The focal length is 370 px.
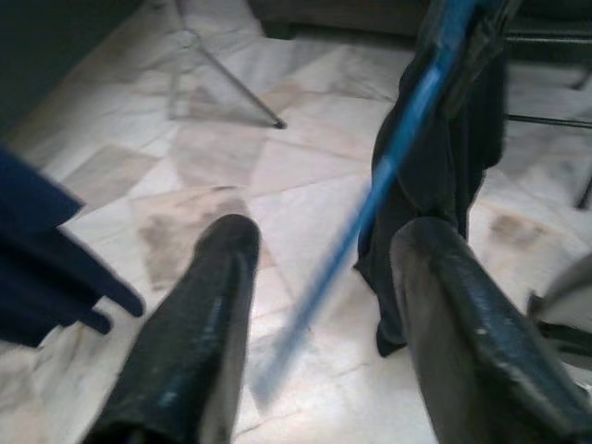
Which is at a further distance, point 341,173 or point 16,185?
point 341,173

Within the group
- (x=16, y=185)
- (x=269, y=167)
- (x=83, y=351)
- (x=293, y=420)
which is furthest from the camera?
(x=269, y=167)

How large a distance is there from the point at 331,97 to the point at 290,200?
407 millimetres

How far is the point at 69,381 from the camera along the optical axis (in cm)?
81.5

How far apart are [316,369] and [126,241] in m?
0.609

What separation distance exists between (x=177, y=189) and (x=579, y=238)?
1014 millimetres

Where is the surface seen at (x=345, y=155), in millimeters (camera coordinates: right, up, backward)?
(137, 192, -1030)

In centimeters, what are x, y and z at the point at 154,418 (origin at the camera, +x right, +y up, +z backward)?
(-2.8, -3.8, -7.2)

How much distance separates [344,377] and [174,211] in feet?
2.044

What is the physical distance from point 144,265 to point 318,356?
1.640ft

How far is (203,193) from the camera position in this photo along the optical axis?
1036mm

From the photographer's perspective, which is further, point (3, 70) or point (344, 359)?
point (3, 70)

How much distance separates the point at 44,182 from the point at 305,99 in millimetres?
899

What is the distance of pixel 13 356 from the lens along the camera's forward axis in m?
0.866

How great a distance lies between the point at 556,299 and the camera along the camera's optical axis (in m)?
0.369

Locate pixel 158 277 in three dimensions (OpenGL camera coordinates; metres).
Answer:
(-0.344, -0.134, -0.915)

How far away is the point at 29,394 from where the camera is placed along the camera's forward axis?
2.673 ft

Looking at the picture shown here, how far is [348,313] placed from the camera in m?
0.805

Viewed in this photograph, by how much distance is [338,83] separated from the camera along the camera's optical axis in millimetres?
1195

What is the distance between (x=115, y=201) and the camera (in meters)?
1.078

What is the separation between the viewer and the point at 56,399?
80.1cm

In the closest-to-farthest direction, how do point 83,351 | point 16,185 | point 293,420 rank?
point 16,185
point 293,420
point 83,351
